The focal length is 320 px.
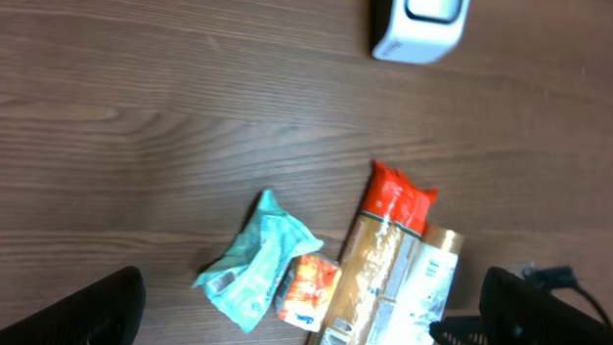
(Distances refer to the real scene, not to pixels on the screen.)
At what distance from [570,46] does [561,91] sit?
0.073 metres

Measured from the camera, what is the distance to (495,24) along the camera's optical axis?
444 millimetres

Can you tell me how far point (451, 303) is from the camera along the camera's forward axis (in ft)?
1.390

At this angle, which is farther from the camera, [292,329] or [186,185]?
[292,329]

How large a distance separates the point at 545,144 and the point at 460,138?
0.153 m

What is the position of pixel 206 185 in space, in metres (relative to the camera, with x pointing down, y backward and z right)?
(0.014, -0.340, -0.107)

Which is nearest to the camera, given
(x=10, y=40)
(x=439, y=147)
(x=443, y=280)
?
(x=10, y=40)

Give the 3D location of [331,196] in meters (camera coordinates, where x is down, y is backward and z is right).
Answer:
(0.029, -0.378, 0.030)

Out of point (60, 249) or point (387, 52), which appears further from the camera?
point (387, 52)

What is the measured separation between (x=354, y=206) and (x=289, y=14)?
0.780 feet

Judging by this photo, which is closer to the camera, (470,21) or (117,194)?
(117,194)

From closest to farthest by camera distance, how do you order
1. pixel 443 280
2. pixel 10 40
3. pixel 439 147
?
pixel 10 40
pixel 443 280
pixel 439 147

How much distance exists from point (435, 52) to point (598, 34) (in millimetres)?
345

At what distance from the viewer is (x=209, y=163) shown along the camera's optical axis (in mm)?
340

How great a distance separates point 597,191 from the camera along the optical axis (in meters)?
0.499

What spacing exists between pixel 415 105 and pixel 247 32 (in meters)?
0.224

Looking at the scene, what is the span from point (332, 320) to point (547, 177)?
1.267ft

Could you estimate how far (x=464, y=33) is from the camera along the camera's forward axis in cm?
43.0

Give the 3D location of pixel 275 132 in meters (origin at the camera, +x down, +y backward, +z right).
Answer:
(-0.045, -0.360, -0.035)

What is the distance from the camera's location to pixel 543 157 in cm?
46.8

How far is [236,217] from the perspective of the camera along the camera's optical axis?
13.70 inches

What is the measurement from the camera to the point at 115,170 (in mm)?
316

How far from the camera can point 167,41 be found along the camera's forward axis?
1.081 ft
